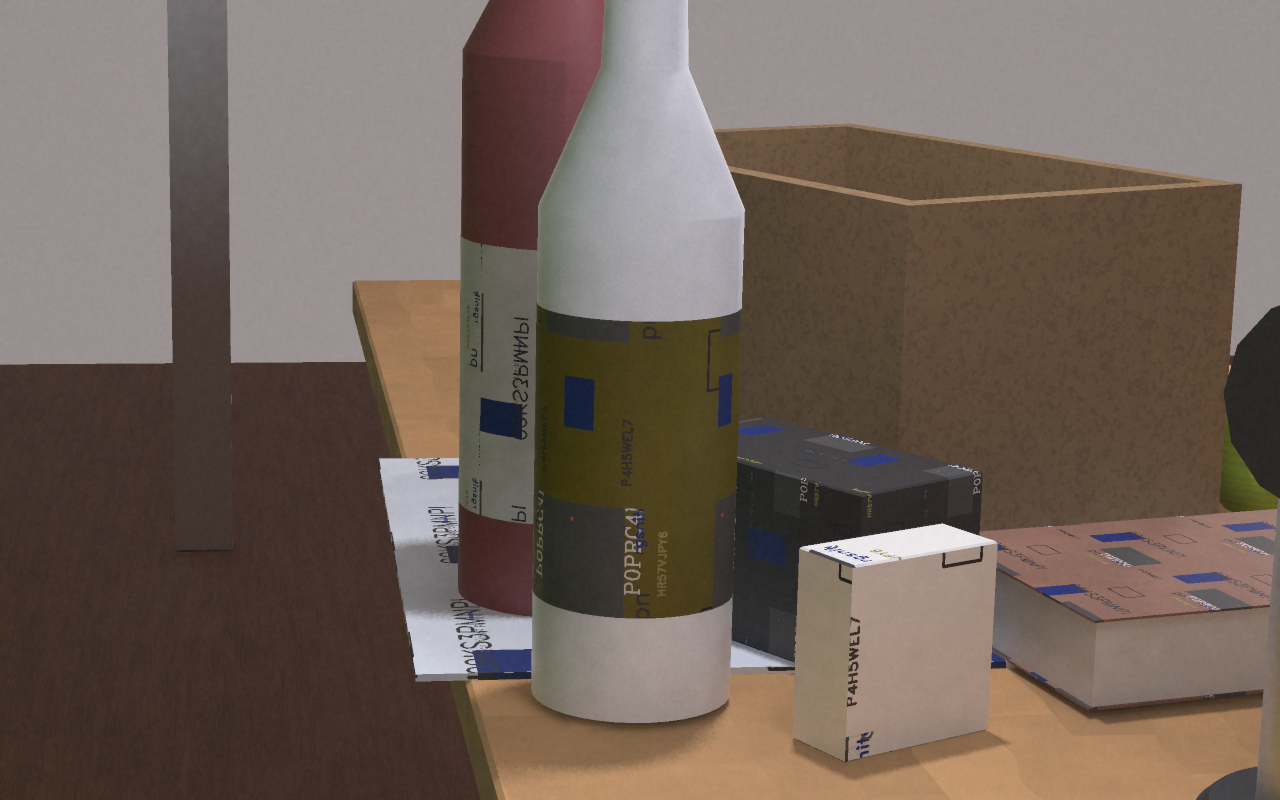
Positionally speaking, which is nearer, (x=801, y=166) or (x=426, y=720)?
(x=801, y=166)

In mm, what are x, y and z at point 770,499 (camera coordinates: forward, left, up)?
(1008, -52, -40)

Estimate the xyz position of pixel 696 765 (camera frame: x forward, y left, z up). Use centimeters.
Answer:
(89.9, -2.0, -13.0)

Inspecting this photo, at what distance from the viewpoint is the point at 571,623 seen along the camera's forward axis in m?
0.93

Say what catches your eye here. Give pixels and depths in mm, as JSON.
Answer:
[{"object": "box", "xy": [893, 640], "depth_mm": 907}]

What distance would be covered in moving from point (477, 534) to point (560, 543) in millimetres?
146

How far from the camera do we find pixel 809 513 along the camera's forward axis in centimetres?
99.2

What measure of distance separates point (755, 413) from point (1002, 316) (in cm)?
13.4

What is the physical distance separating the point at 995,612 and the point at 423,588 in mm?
249

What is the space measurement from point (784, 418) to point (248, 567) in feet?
9.58

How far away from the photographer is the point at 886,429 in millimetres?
1108

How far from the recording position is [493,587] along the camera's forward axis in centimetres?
106.9

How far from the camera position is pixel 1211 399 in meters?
1.20

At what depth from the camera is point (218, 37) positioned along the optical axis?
154.23 inches

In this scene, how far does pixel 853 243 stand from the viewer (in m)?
1.12

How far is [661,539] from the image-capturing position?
3.020ft

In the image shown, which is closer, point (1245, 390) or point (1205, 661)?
point (1245, 390)

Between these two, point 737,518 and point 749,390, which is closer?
point 737,518
